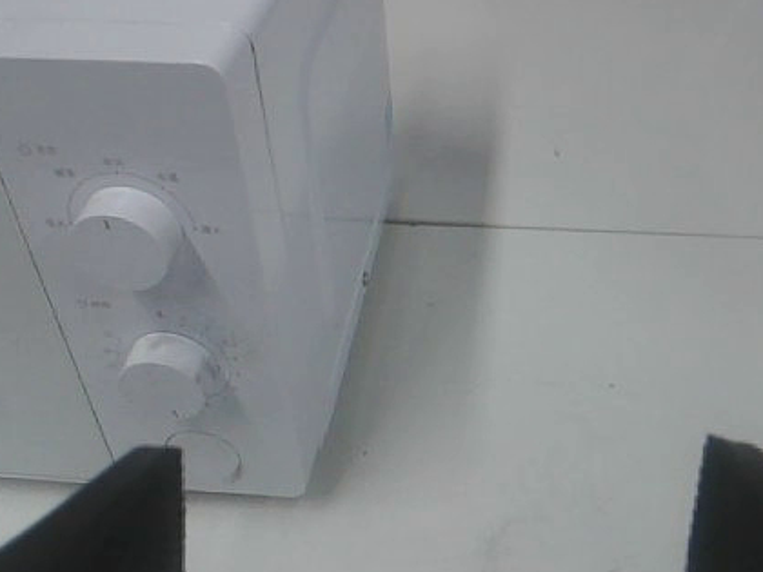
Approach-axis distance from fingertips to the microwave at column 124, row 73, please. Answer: 20.9 centimeters
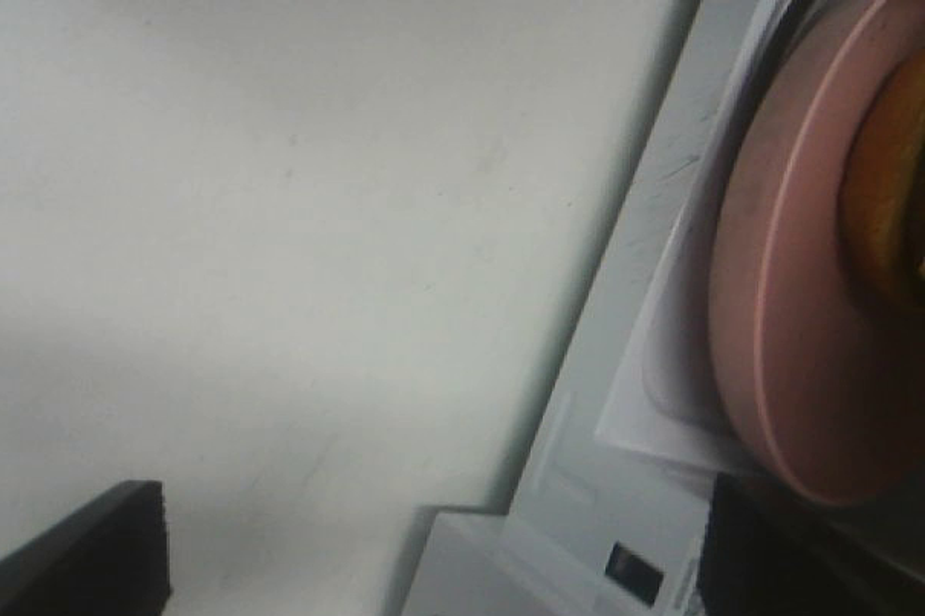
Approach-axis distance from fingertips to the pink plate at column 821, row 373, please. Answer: 18.6 centimeters
